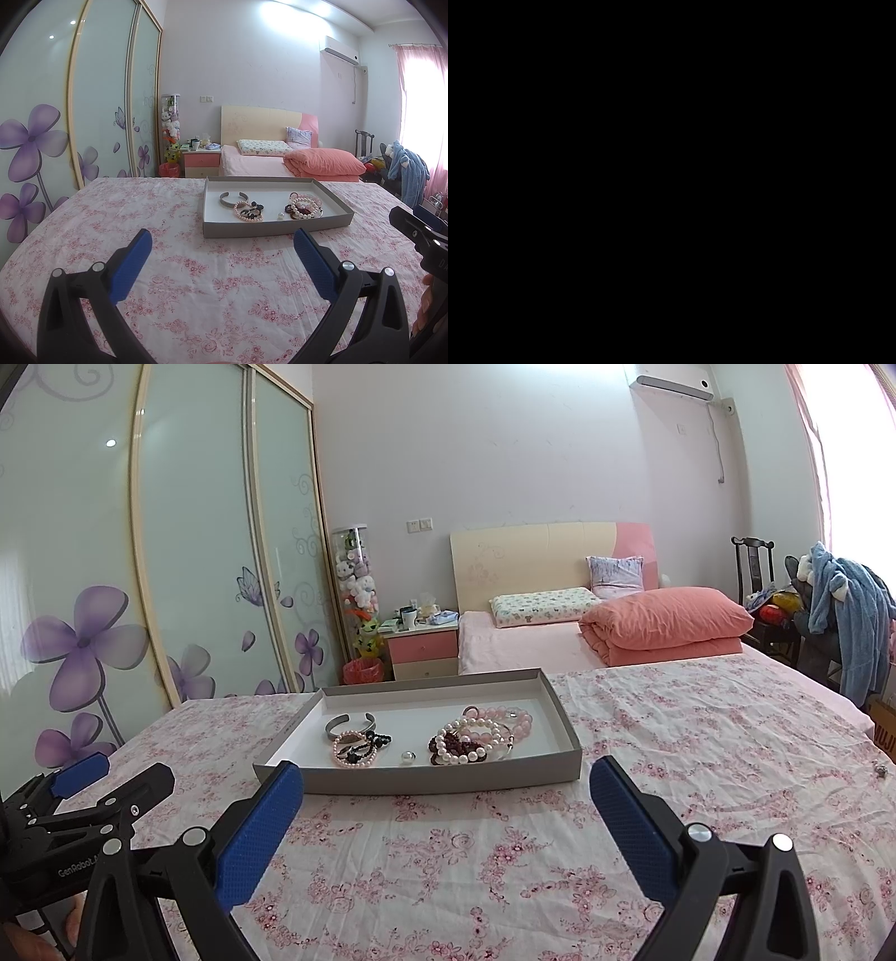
Measured from the camera, the shallow grey tray near x=275, y=224 is 281 mm away.
From the viewpoint of this photo, point x=328, y=137 is 2423 mm away.
The depth of point x=122, y=63 is 1037 mm.
Between the flowered pink bedspread near x=118, y=213 and the shallow grey tray near x=275, y=224, the distance is 334 mm.
